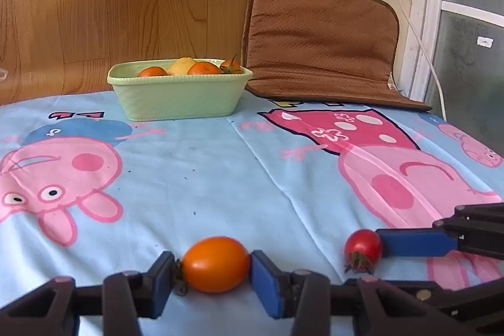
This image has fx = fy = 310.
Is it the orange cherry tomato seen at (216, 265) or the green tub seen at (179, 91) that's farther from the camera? I think the green tub.
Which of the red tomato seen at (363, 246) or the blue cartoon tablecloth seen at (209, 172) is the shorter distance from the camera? The red tomato, it seems.
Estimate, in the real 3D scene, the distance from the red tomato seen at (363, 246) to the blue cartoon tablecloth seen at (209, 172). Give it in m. The distance is about 0.135 m.
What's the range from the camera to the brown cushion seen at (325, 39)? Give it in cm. I'd estimate 54.1 cm.
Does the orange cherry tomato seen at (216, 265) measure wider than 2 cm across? yes
